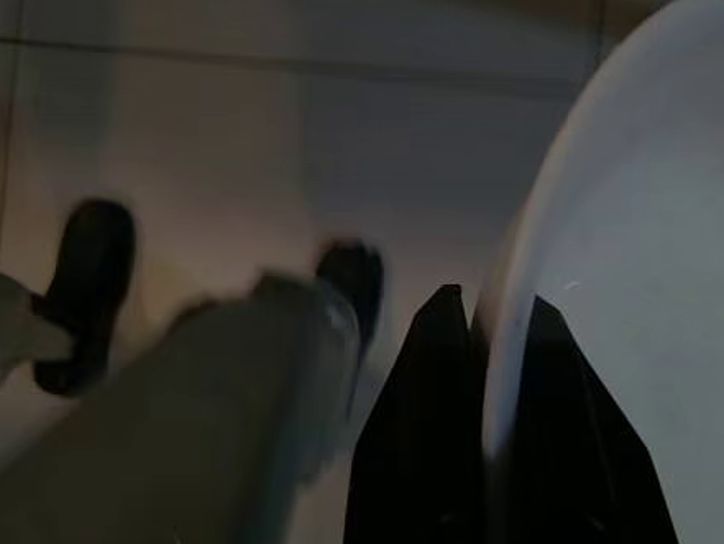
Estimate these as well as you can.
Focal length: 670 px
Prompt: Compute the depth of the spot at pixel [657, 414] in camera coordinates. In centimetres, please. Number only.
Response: 12.8

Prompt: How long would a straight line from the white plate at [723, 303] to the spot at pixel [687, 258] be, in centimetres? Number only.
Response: 1.4

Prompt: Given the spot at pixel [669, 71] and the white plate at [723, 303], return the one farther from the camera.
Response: white plate at [723, 303]

